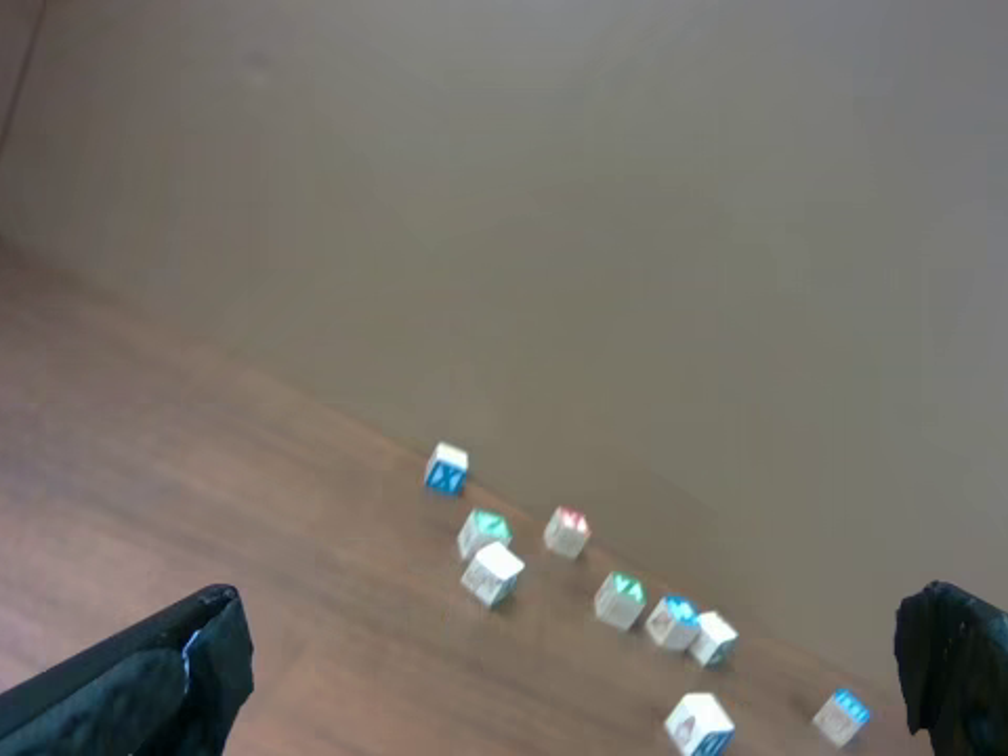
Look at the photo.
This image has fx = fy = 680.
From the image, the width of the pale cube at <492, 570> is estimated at 4 cm.
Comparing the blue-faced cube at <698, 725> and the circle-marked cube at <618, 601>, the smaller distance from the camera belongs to the blue-faced cube.
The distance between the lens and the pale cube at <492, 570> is 50 cm.
